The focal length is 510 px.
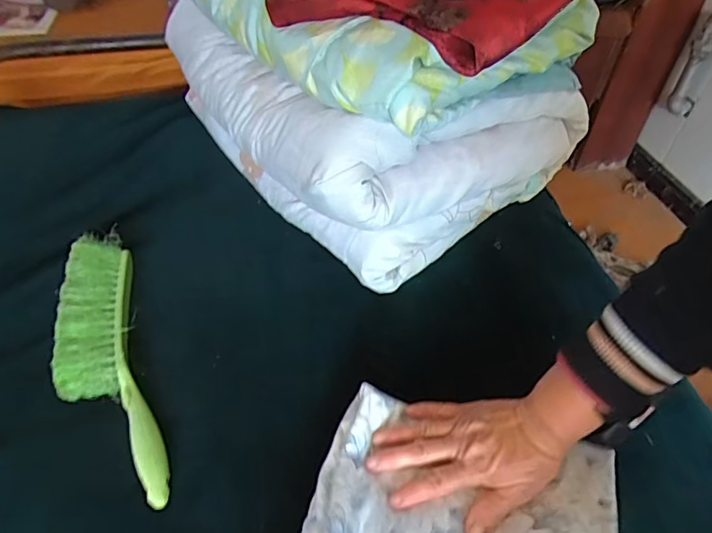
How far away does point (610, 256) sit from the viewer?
128.3cm

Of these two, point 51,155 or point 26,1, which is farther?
point 26,1

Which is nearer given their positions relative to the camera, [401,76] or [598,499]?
[598,499]

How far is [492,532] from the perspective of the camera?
0.39 metres

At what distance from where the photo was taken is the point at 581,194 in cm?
145.3

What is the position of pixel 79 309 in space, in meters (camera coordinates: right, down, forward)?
(-0.290, 0.045, 0.531)

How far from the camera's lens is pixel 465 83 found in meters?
0.50

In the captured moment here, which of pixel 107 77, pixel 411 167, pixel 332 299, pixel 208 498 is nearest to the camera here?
pixel 208 498

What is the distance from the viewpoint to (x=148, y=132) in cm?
80.8

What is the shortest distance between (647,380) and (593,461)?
0.09 m

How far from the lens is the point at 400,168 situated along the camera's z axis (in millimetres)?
539

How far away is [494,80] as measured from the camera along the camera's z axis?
51.7 centimetres

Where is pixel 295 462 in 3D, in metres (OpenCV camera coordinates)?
(-0.059, 0.193, 0.498)

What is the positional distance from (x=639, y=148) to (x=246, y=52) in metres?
1.35

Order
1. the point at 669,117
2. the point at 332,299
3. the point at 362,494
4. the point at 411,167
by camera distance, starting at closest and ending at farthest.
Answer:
1. the point at 362,494
2. the point at 411,167
3. the point at 332,299
4. the point at 669,117

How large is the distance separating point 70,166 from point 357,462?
0.64 meters

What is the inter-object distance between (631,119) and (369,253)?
127.9cm

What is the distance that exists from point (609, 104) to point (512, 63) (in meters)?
1.08

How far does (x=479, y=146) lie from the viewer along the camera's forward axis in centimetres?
59.2

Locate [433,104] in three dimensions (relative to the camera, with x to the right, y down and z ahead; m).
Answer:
(0.075, -0.158, 0.492)

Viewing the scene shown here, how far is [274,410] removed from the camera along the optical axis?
0.53 m

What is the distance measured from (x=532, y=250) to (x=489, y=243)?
0.183 ft

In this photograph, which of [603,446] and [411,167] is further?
[411,167]
